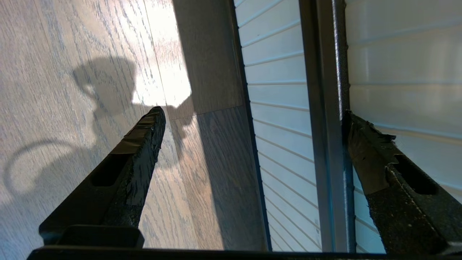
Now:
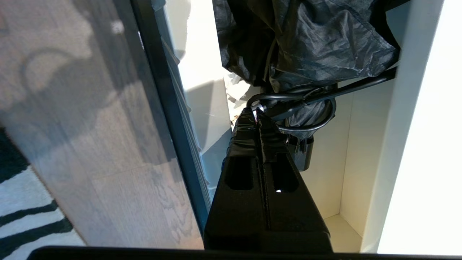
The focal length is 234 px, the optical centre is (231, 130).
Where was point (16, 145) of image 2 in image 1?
out of view
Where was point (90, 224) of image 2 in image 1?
out of view
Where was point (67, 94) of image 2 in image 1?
[25, 221]
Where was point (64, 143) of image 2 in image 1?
out of view
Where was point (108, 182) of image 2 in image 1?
out of view
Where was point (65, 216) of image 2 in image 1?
out of view
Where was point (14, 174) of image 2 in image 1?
out of view
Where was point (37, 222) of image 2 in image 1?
out of view
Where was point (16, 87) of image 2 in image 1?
out of view
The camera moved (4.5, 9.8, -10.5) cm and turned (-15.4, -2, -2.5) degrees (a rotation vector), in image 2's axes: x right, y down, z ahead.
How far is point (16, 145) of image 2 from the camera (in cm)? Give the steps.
In image 1: out of view, so can't triangulate
Estimated depth ~ 46.2 cm
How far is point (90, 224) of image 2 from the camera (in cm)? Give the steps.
In image 1: out of view, so can't triangulate
Estimated depth ~ 59.2 cm
